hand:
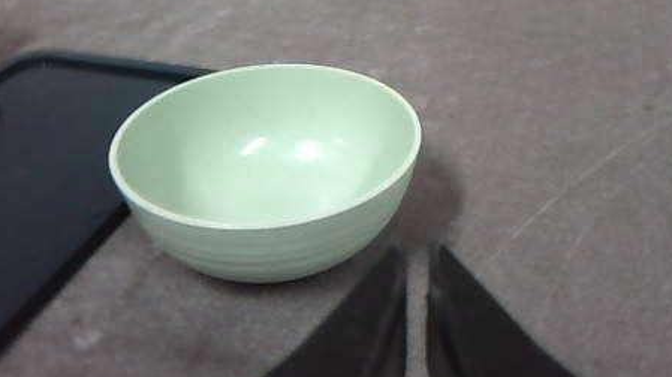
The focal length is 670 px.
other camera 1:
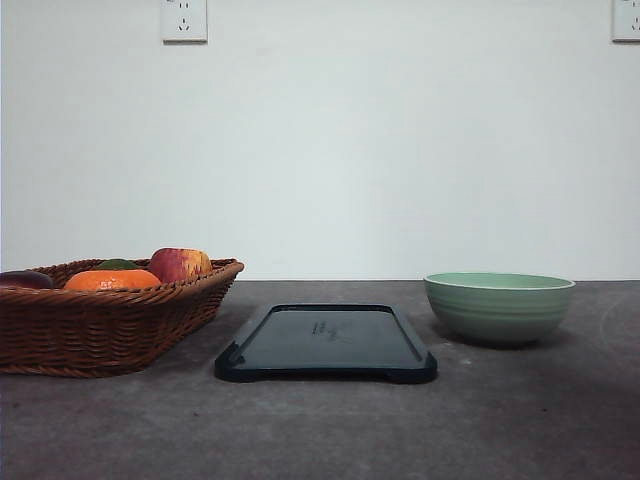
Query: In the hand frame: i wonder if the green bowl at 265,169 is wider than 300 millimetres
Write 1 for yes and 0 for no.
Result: 0
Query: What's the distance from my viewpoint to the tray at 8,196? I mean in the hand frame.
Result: ~345 millimetres
